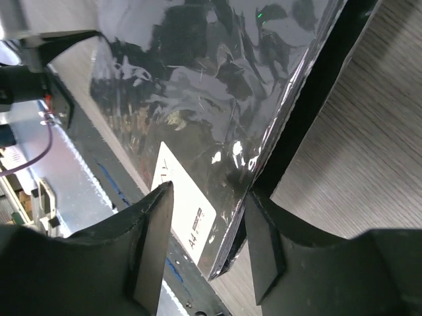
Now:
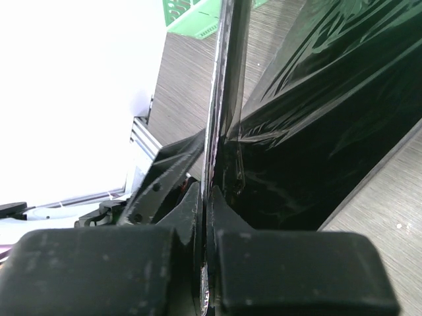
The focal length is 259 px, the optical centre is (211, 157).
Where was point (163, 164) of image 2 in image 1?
moved
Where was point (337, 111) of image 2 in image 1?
out of view
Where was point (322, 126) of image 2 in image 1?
out of view
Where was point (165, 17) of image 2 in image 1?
out of view
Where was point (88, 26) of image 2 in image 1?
out of view
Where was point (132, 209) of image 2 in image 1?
moved
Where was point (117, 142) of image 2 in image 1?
out of view
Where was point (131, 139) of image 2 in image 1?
out of view
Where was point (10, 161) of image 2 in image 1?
out of view
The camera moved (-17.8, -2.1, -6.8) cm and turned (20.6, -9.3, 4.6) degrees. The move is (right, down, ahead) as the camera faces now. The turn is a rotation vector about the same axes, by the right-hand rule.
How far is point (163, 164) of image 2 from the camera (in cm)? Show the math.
Match in image 1: it moved, so can't triangulate
Estimated depth ≈ 26.5 cm
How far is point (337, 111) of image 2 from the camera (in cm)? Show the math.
Match in image 1: out of view, so can't triangulate
Estimated depth ≈ 33.2 cm
